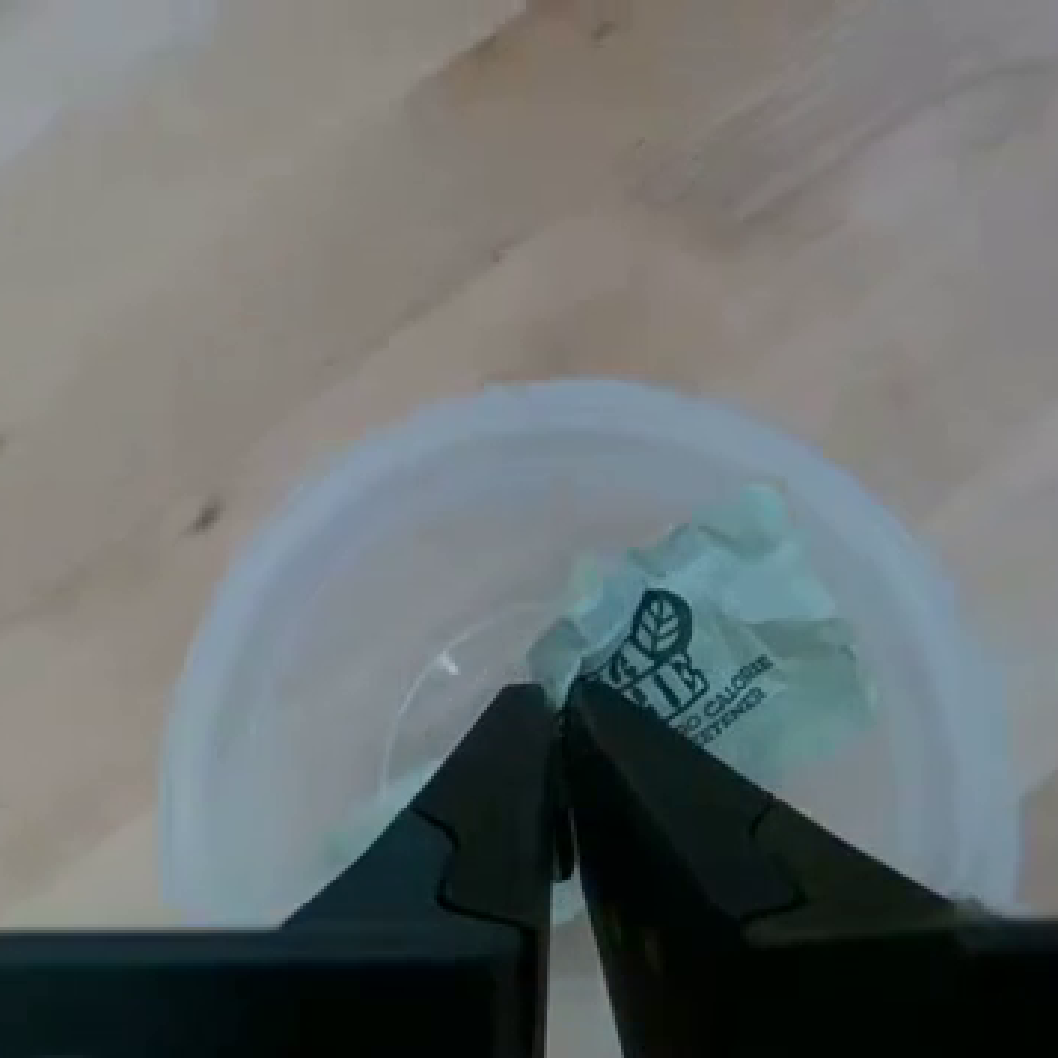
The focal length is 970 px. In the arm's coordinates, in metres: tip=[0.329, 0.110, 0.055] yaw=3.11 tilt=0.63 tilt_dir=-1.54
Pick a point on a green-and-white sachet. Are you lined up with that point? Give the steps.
Green-and-white sachet: pixel (711, 661)
Where the gripper would land, going straight down: (539, 754)
Error right in the image ≈ 0.019 m
Error up in the image ≈ 0.006 m
Image right, in the arm's axes = (cos(yaw), sin(yaw)) = (cos(3.11), sin(3.11)) = (-1.000, 0.032)
Image up, in the arm's axes = (-sin(yaw), cos(yaw)) = (-0.032, -1.000)
Move = error right * image right + error up * image up = 0.019 * (-1.000, 0.032) + 0.006 * (-0.032, -1.000) = (-0.019, -0.005) m
Goal = tip + move = (0.329, 0.110) + (-0.019, -0.005) = (0.310, 0.105) m
Length of the move = sqrt((-0.019)^2 + (-0.005)^2) = 0.01965 m
Lined up (within 0.02 m)? 0.01965 < 0.02, so yes
